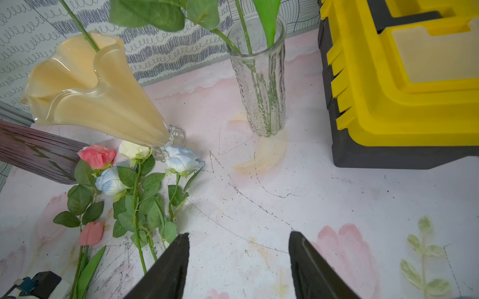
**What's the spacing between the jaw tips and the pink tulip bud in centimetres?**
40.8

